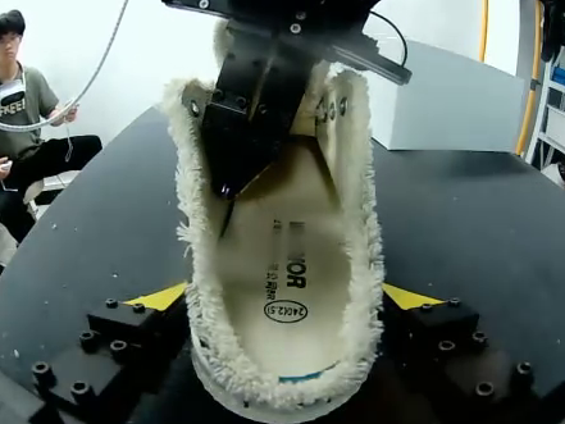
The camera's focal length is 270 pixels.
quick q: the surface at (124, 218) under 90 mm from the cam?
Nope

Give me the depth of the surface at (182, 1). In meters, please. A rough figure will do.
Estimated at 0.10 m.

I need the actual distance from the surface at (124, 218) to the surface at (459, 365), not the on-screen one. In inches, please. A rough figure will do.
Somewhere around 9 in.

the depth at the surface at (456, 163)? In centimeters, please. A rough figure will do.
It's about 30 cm away.

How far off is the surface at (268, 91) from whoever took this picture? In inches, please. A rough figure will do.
The surface at (268, 91) sits about 5 in away.

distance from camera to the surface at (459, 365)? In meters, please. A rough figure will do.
Roughly 0.05 m.

